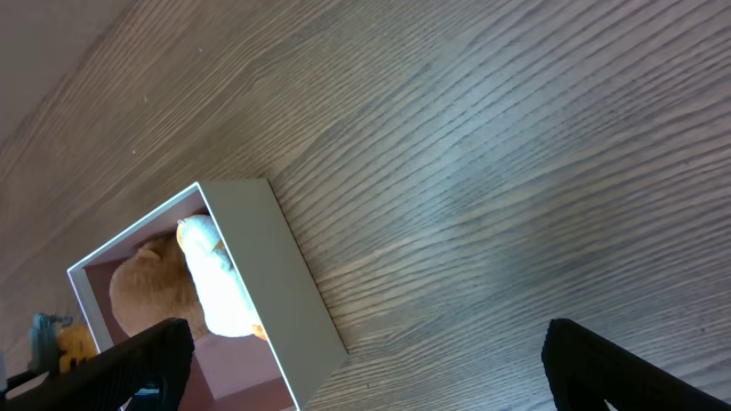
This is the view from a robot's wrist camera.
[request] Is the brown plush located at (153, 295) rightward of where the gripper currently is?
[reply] No.
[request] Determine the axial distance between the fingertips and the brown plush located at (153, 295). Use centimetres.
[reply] 19.8
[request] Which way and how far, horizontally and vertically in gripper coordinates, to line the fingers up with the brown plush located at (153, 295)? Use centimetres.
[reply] 19.1 left / 14.4 down
